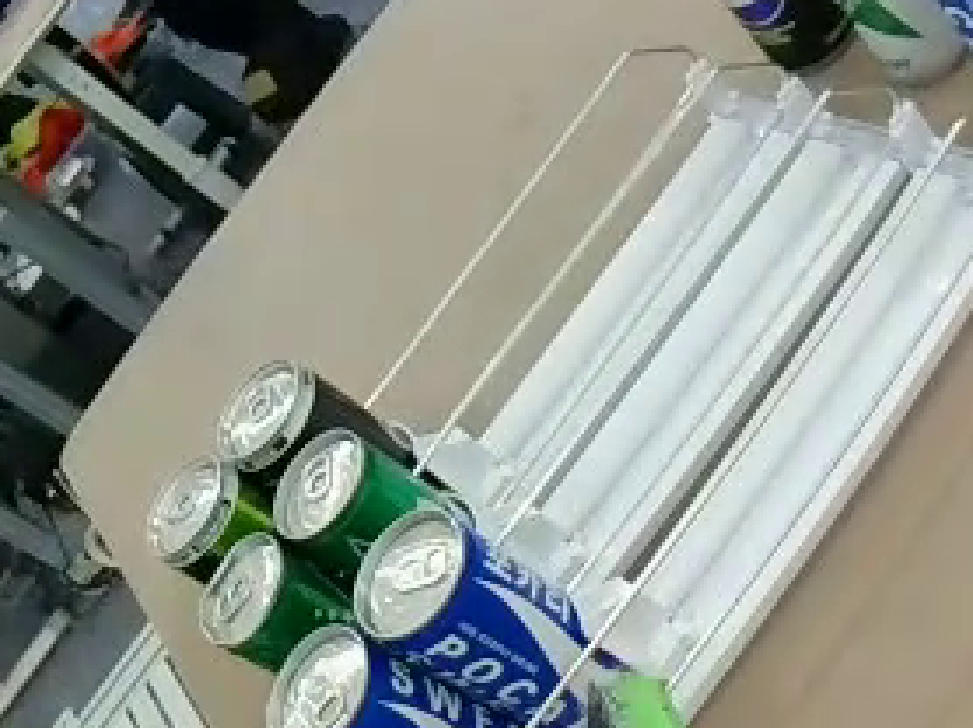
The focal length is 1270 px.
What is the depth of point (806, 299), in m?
0.558
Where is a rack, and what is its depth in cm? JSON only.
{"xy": [666, 456], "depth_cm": 57.4}
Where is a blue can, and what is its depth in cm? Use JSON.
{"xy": [442, 603], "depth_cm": 43.1}
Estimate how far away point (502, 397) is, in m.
0.694
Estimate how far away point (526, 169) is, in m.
0.797
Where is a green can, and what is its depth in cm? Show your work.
Position in the image: (264, 603)
Opposite edges: (234, 652), (303, 568)
Size in the image = √((303 - 234)² + (652 - 568)²) = 109 px
True size ≈ 4.4 cm
Depth = focal length × true size / size in the image = 1270 × 4.4 / 109 = 51.3 cm
